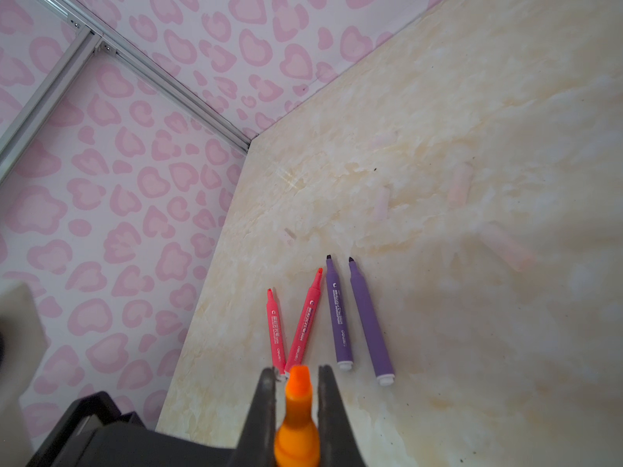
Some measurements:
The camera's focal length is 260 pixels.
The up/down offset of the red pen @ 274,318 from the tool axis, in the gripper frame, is 17 centimeters down.
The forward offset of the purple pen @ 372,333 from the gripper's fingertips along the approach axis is 12 centimeters.
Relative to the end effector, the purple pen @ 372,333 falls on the right.
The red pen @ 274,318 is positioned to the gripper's left.
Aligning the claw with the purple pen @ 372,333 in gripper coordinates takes 8 centimeters right and 10 centimeters down.
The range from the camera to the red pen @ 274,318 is 35 centimeters.
